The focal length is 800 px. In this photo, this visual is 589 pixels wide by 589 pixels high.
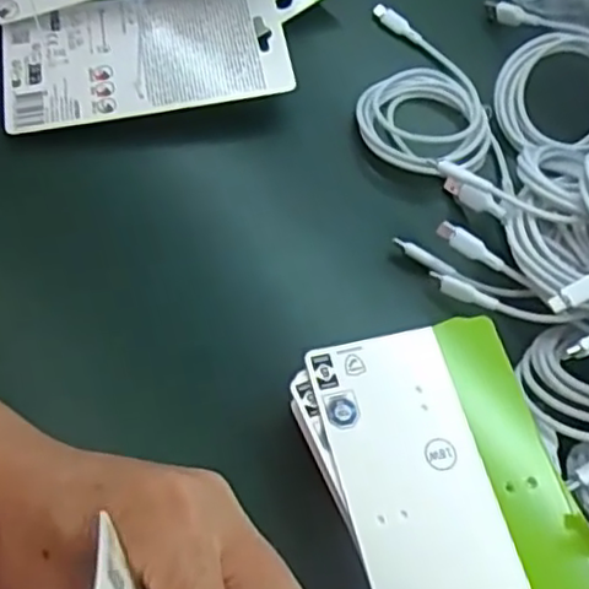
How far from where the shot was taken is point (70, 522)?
0.27m

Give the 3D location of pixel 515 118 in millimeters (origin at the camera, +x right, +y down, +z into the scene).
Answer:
(144, -115, 524)

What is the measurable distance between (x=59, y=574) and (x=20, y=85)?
33.2 cm

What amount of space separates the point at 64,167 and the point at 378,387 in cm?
25.1

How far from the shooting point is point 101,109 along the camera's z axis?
48.4 centimetres

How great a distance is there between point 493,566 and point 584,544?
58 millimetres

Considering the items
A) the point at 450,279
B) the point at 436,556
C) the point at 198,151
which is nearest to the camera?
the point at 436,556

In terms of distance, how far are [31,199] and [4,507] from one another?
28.7 cm

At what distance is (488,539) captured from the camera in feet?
1.23

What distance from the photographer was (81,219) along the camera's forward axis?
1.750 ft

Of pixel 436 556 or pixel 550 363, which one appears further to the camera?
pixel 550 363

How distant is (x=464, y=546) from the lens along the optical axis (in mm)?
371

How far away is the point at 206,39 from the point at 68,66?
0.09m

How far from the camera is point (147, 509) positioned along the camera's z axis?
10.41 inches

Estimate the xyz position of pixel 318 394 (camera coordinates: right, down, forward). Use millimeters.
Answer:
(11, 48, 395)

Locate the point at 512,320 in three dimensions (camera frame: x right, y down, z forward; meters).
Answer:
(0.120, 0.014, 0.454)

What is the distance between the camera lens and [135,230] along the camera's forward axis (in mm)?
543

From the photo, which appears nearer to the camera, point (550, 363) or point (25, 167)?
point (550, 363)

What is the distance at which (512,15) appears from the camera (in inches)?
21.59

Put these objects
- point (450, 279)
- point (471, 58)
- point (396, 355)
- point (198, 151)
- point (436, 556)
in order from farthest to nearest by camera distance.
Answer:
point (471, 58) → point (198, 151) → point (450, 279) → point (396, 355) → point (436, 556)

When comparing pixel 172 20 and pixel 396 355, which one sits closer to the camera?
pixel 396 355

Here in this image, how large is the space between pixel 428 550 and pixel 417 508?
18 mm

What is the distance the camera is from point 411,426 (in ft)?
1.29
